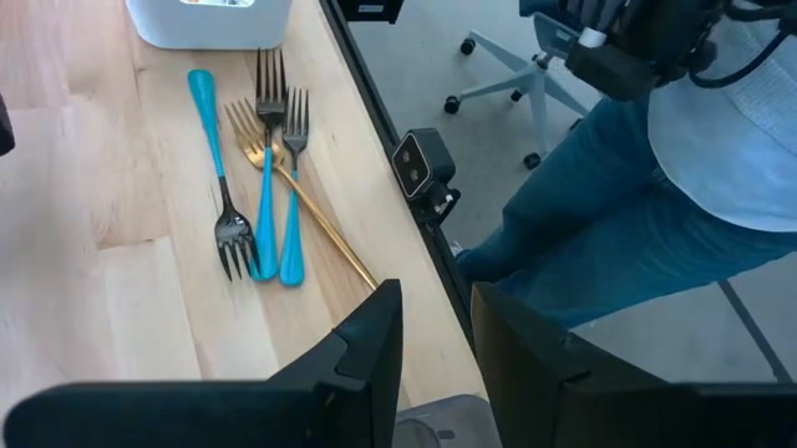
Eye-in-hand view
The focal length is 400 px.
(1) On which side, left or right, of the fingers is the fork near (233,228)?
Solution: left
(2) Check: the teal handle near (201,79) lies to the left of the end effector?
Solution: yes
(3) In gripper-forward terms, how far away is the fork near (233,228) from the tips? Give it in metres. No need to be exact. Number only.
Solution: 0.18
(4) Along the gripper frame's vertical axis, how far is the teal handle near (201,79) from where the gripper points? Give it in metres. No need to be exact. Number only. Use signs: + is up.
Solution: 0.06
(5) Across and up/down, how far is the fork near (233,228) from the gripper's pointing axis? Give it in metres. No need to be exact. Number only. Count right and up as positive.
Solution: -0.14, -0.05
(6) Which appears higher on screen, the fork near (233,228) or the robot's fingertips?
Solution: the fork near (233,228)
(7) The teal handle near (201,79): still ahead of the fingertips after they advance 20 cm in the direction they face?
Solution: yes
